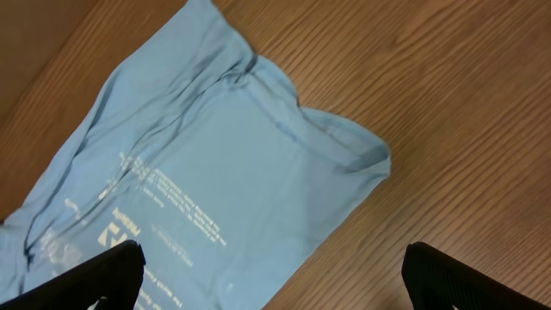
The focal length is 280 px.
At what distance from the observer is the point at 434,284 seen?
78 millimetres

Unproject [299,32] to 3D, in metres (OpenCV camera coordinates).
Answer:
(0.037, -0.170, 0.390)

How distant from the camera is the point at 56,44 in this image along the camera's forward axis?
44.5 cm

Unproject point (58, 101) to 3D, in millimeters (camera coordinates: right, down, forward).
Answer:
(-354, -87, 457)

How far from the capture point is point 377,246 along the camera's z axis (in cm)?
37.5

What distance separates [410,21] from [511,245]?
12.35 inches

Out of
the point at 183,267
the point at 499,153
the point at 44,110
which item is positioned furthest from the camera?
the point at 44,110

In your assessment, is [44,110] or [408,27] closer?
[408,27]

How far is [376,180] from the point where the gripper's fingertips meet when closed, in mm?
310

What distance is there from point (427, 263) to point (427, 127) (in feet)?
1.080

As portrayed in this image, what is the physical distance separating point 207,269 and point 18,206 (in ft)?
1.158

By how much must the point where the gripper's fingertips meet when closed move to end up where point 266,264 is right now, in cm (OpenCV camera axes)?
(-0.9, 12.4, 30.5)

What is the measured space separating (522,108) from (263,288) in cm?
41.4

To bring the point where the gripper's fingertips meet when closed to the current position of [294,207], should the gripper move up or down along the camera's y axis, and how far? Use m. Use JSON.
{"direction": "down", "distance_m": 0.041}

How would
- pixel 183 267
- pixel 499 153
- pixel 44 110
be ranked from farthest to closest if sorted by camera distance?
1. pixel 44 110
2. pixel 183 267
3. pixel 499 153

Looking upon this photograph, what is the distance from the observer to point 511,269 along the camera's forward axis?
34.8 cm

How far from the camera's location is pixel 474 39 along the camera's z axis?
1.157 ft

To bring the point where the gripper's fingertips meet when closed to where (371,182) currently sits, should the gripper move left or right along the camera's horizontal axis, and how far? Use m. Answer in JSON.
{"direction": "right", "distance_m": 0.132}

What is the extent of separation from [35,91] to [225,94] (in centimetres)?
33.5

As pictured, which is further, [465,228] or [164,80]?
[164,80]

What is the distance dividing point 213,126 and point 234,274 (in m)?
0.220

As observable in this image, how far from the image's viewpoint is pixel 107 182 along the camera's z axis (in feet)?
1.455

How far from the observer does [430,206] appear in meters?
0.363

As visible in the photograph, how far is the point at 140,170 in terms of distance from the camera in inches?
17.05

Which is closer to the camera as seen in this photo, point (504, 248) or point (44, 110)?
point (504, 248)

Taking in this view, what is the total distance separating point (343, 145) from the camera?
38.0cm

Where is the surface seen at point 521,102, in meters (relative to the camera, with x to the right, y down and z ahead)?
(0.309, -0.064, 0.345)
